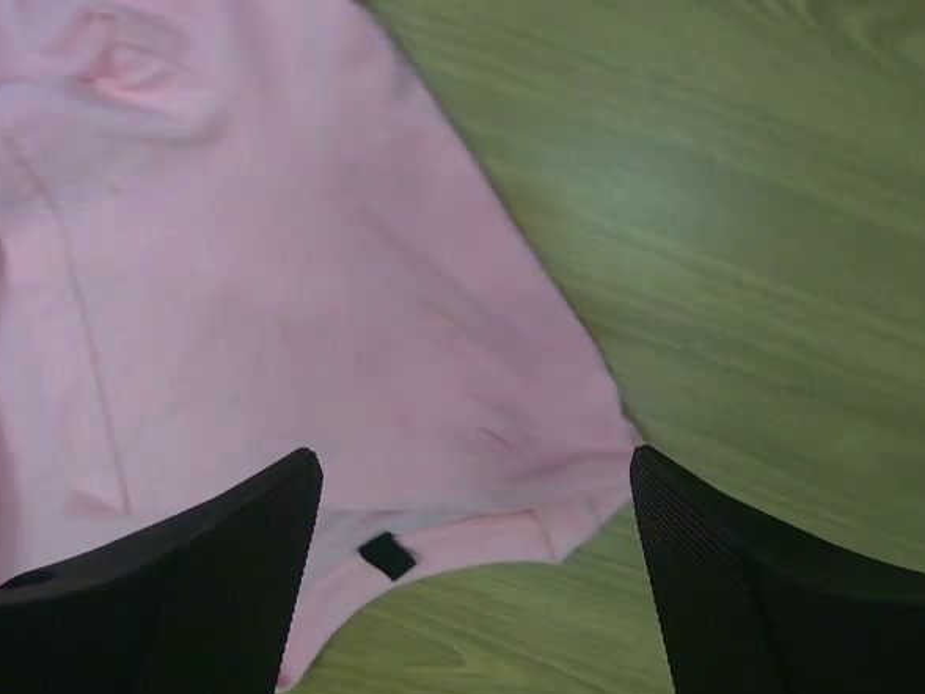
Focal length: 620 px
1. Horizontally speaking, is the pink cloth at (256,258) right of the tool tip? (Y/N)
N
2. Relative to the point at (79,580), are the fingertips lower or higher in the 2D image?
higher
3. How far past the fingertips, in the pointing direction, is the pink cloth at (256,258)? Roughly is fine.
4 inches
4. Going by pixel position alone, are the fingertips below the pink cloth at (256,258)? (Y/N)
Y
